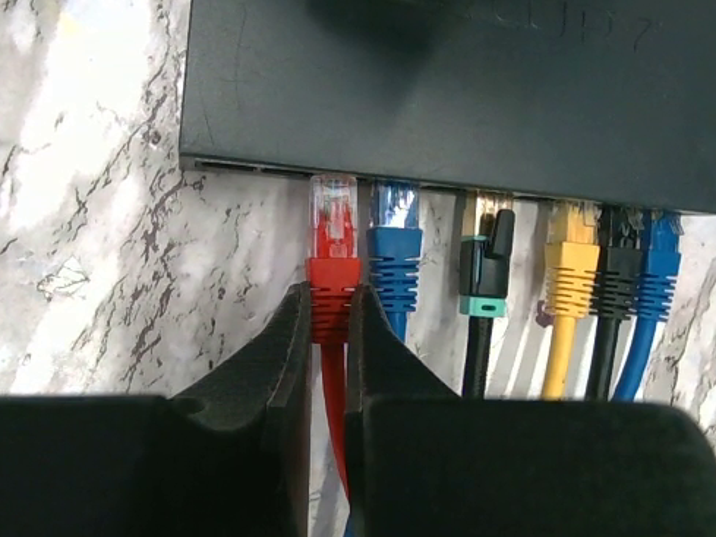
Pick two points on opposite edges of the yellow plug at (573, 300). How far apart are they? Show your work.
Actual size ≈ 1.3 cm
Opposite edges: (547, 300), (589, 301)
Size in the image = √((589 − 547)² + (301 − 300)²) = 42 px
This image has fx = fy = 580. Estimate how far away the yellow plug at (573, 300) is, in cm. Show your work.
Distance from the camera = focal length × actual size / size in the image = 580 × 1.3 / 42 = 18.0 cm
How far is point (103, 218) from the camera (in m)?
0.147
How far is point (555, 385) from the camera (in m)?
0.170
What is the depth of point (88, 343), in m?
0.145
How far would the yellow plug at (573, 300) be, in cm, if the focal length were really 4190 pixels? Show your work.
Distance from the camera = focal length × actual size / size in the image = 4190 × 1.3 / 42 = 129.7 cm
